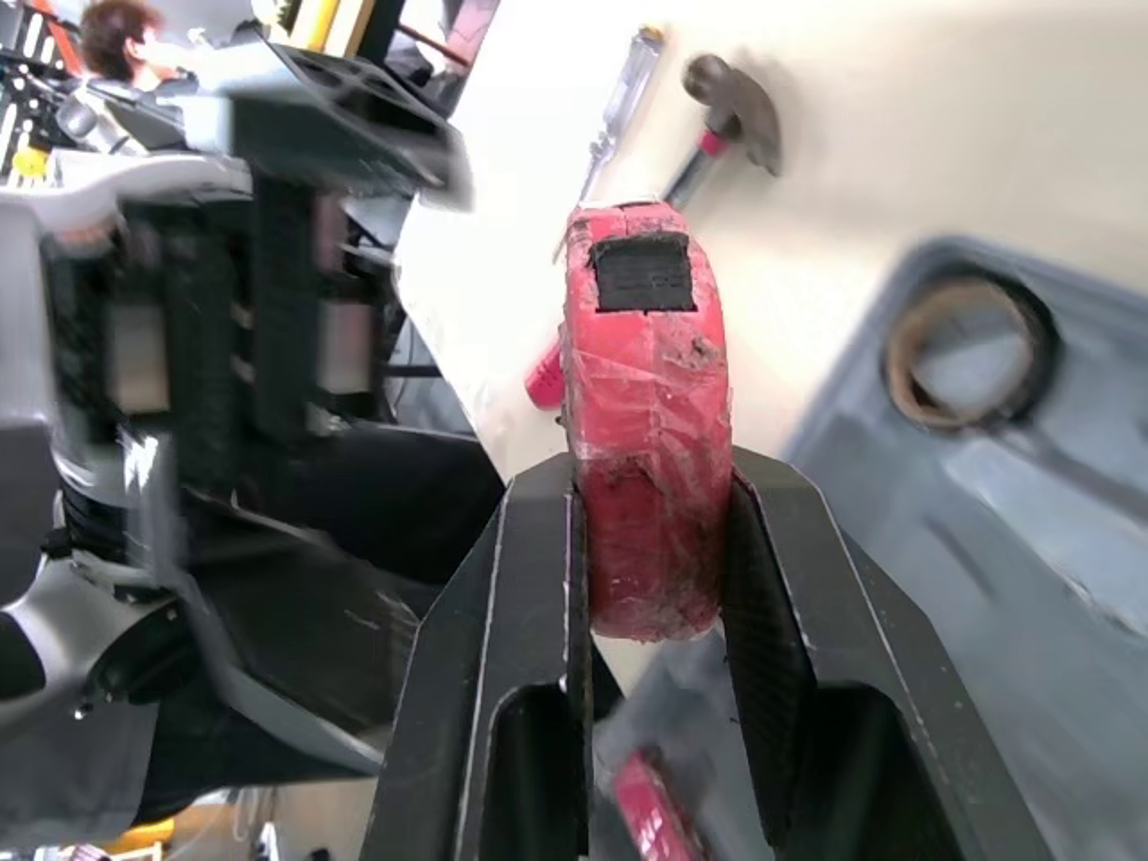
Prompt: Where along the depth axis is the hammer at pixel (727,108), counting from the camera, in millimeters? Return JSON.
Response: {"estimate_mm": 273}

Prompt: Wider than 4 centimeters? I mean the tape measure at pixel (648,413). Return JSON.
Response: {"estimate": false}

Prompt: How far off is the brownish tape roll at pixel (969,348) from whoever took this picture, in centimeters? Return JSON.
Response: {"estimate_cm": 18}

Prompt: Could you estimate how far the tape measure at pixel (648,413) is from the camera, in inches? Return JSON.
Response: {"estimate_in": 3}

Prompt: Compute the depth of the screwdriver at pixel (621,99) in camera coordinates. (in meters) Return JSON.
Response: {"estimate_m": 0.37}

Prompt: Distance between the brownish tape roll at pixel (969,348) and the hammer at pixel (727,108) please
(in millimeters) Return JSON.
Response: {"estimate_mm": 147}

